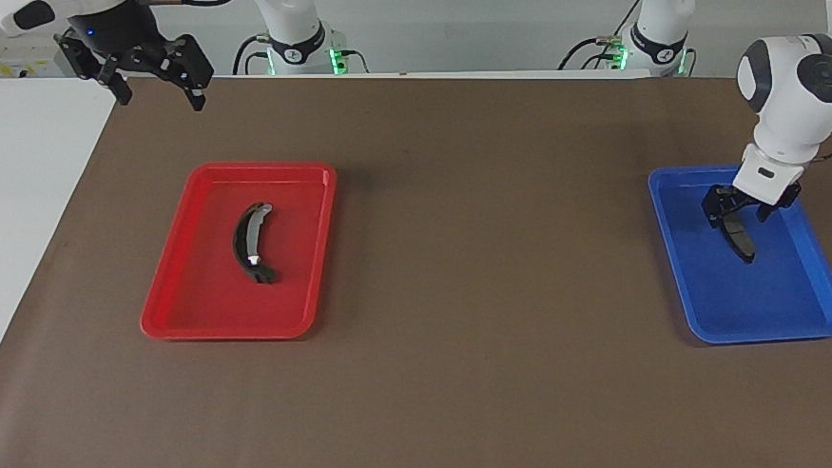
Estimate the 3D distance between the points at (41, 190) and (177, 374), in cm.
47.0
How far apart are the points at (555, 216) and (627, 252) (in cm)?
13.8
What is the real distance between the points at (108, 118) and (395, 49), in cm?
99.1
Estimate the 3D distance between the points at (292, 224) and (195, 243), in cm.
16.1
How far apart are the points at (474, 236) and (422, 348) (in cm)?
21.6
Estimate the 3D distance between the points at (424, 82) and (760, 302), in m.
0.764
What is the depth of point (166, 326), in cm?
90.5
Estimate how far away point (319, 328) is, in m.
0.915
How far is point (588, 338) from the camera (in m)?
0.918
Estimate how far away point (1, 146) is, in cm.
111.3
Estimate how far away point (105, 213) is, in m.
1.028
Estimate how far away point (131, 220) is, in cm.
102.4
